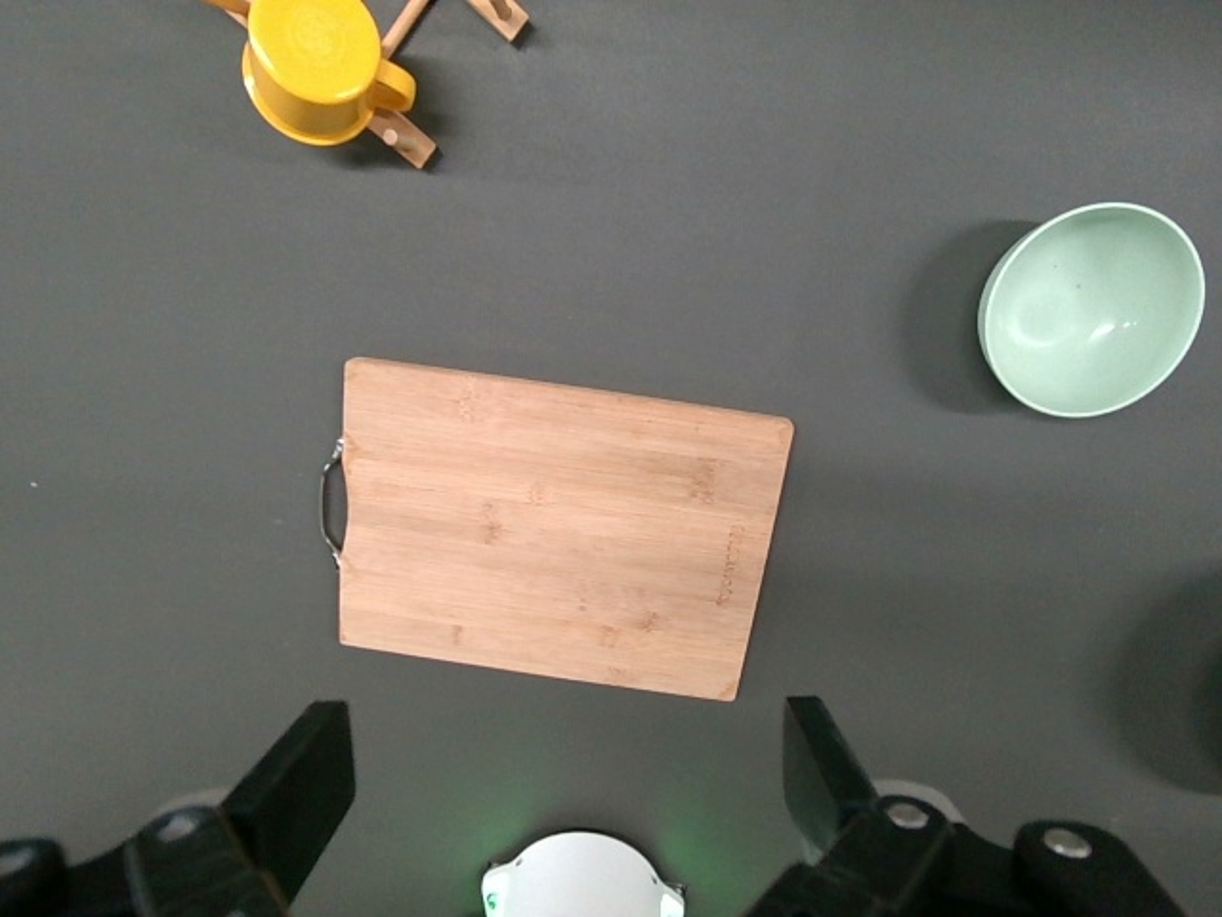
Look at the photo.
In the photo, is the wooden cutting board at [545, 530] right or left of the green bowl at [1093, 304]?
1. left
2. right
1
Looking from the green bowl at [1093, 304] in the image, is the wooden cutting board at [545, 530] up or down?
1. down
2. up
1
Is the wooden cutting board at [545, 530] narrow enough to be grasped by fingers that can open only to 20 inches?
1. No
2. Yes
2
